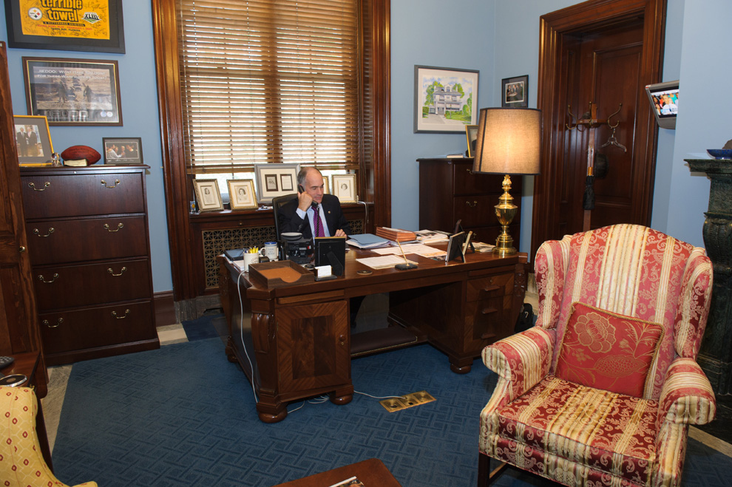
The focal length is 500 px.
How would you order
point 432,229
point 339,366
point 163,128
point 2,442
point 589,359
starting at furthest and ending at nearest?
point 432,229
point 163,128
point 339,366
point 589,359
point 2,442

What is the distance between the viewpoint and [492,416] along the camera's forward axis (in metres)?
1.85

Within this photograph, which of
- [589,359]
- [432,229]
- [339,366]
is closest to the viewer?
[589,359]

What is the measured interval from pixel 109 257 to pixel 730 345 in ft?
12.5

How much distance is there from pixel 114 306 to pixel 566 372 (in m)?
2.90

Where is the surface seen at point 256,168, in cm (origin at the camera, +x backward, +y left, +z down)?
(-441, 97, -66)

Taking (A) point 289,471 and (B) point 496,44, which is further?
(B) point 496,44

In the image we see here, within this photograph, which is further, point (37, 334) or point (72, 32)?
point (72, 32)

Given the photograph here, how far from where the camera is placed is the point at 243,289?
2.71m

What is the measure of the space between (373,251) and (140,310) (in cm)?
172

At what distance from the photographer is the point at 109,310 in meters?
3.42

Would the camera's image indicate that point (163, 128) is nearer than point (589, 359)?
No

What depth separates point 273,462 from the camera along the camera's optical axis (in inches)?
87.4

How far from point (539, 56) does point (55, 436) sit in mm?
4630

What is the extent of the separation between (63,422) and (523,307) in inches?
116

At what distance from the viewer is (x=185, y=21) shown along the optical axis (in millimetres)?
4047

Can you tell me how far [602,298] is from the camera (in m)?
2.13

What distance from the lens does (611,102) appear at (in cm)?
427

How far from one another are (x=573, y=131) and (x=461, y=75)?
123 cm

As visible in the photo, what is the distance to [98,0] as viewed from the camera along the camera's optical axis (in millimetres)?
3666

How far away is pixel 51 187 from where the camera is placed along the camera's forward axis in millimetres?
3176

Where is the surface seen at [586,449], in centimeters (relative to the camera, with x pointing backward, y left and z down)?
(-166, -73, 69)

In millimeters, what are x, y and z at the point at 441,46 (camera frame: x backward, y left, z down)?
(-4902, -746, -1942)
